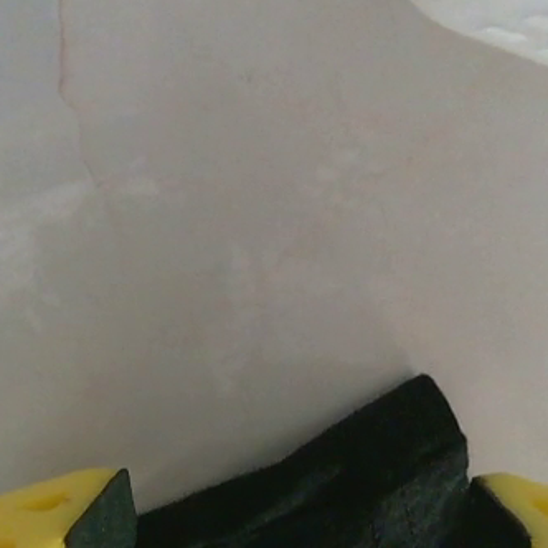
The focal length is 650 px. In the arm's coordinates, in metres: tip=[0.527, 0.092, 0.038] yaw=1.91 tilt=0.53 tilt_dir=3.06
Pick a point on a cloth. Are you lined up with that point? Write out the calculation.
Cloth: at (312, 519)
Where the gripper would land: (280, 475)
Offset right in the picture: about 0.006 m
Offset up in the picture: about -0.007 m
Picture right, in the arm's axes = (cos(yaw), sin(yaw)) = (cos(1.91), sin(1.91)) = (-0.333, 0.943)
Picture up, in the arm's axes = (-sin(yaw), cos(yaw)) = (-0.943, -0.333)
Move = offset right * picture right + offset up * picture up = 0.006 * (-0.333, 0.943) + (-0.007) * (-0.943, -0.333) = (0.005, 0.008) m
New position = tip + move = (0.527, 0.092) + (0.005, 0.008) = (0.532, 0.100) m
Length of the move = sqrt(0.005^2 + 0.008^2) = 0.009 m
Lined up (within 0.02 m)? 0.009 < 0.02, so yes
